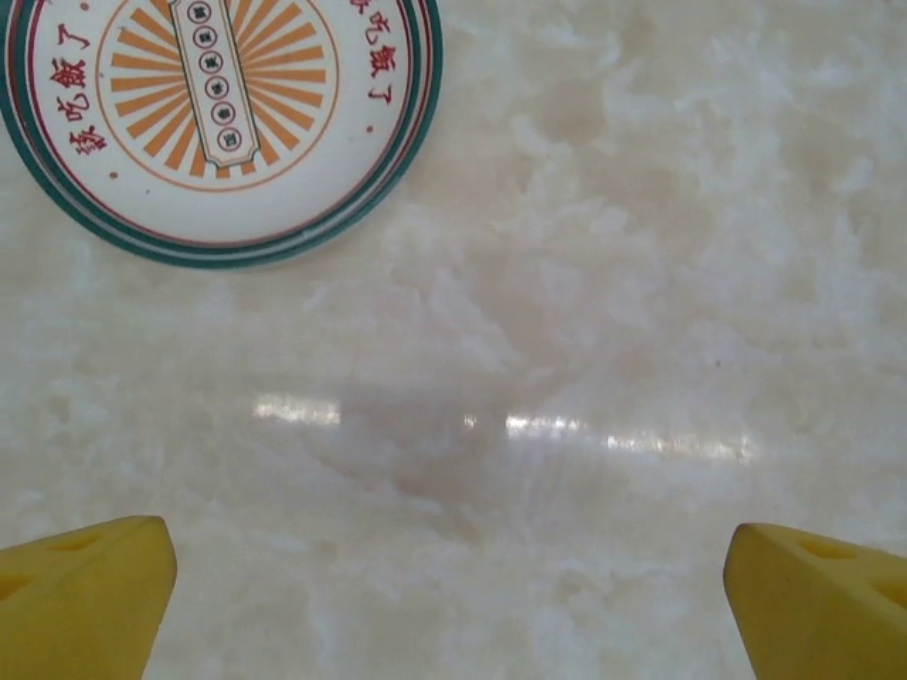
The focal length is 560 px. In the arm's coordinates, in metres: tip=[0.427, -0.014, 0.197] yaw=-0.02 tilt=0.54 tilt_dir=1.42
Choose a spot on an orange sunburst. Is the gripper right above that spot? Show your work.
Orange sunburst: pixel (267, 108)
Where the gripper would land: (419, 442)
Error right in the picture ≈ -0.074 m
Error up in the picture ≈ 0.160 m
Picture right, in the arm's axes = (cos(yaw), sin(yaw)) = (cos(-0.02), sin(-0.02)) = (1.000, -0.020)
Picture up, in the arm's axes = (-sin(yaw), cos(yaw)) = (0.020, 1.000)
Move = error right · picture right + error up · picture up = -0.074 · (1.000, -0.020) + 0.160 · (0.020, 1.000) = (-0.071, 0.161) m
Target = tip + move = (0.427, -0.014) + (-0.071, 0.161) = (0.356, 0.147) m
Distance to move = √((-0.071)² + 0.161²) = 0.176 m
Lined up (within 0.02 m)? 0.176 ≥ 0.02, so no
